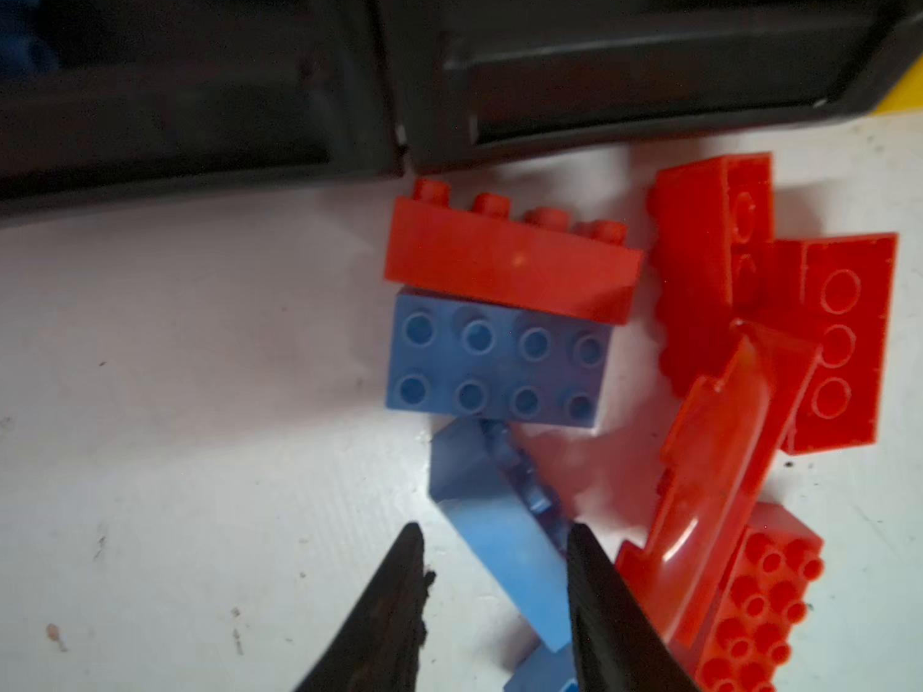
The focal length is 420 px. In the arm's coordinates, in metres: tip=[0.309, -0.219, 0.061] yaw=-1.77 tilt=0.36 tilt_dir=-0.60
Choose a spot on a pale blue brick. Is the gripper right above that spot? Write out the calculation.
Pale blue brick: pixel (503, 554)
Going straight down, the gripper lands at: (484, 508)
Offset right in the image ≈ 0.005 m
Offset up in the image ≈ -0.013 m
Image right, in the arm's axes = (cos(yaw), sin(yaw)) = (cos(-1.77), sin(-1.77)) = (-0.198, -0.980)
Image up, in the arm's axes = (-sin(yaw), cos(yaw)) = (0.980, -0.198)
Move = offset right × image right + offset up × image up = 0.005 × (-0.198, -0.980) + (-0.013) × (0.980, -0.198) = (-0.014, -0.002) m
Target = tip + move = (0.309, -0.219) + (-0.014, -0.002) = (0.295, -0.221) m
Length of the move = √((-0.014)² + (-0.002)²) = 0.014 m
Lined up (within 0.02 m)? 0.014 < 0.02, so yes
